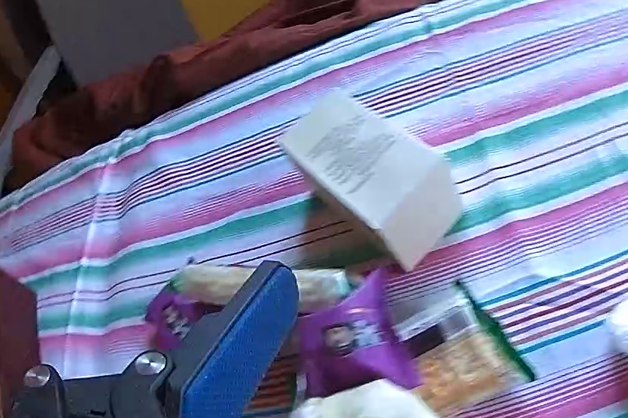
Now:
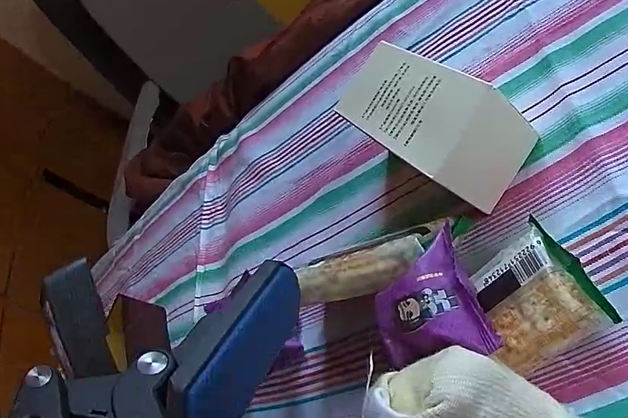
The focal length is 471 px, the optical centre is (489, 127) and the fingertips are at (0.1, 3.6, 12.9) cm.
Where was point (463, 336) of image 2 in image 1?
[388, 370]
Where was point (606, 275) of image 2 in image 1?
[518, 339]
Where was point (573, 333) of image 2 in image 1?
[492, 386]
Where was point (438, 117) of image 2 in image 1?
[390, 173]
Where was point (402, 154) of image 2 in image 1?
[347, 199]
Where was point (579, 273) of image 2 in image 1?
[500, 335]
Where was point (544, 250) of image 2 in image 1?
[470, 311]
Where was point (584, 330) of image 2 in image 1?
[502, 385]
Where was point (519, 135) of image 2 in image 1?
[451, 204]
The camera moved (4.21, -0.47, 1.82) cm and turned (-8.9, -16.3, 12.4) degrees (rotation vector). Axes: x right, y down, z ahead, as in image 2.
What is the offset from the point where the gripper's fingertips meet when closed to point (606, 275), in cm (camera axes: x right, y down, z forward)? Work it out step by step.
Match in image 1: (518, 339)
Lens distortion: significant, but it mostly cancels in the depth
Corrected for the turn = (518, 339) rotated by (8.9, 16.3, -12.4) degrees = (691, 242)
Parallax in x = 691 − 606 = 85 px
Pixels from centre = 691 − 489 = 202 px
Depth = (focal length × move right − pixels from centre × move ahead) / parallax = (471 × 4.21 − 202 × 1.82) / 85 = (1982.91 − 367.64) / 85 = 1615.27 / 85 = 19.0 cm
Right of the camera ≈ 5.0 cm
Down from the camera ≈ 6.3 cm
From the fingertips = (right, down, depth) − fingertips = (5.0, 6.3, 19.0) − (0.1, 3.6, 12.9) = (4.9, 2.7, 6.1) cm
Between the fingers? no
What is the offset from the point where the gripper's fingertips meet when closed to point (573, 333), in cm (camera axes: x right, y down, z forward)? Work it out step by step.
Match in image 1: (492, 386)
Lens distortion: significant, but it mostly cancels in the depth
Corrected for the turn = (492, 386) rotated by (8.9, 16.3, -12.4) degrees = (673, 289)
Parallax in x = 673 − 573 = 100 px
Pixels from centre = 673 − 489 = 184 px
Depth = (focal length × move right − pixels from centre × move ahead) / parallax = (471 × 4.21 − 184 × 1.82) / 100 = (1982.91 − 334.88) / 100 = 1648.03 / 100 = 16.5 cm
Right of the camera ≈ 3.2 cm
Down from the camera ≈ 7.8 cm
From the fingertips = (right, down, depth) − fingertips = (3.2, 7.8, 16.5) − (0.1, 3.6, 12.9) = (3.1, 4.2, 3.6) cm
Between the fingers? no
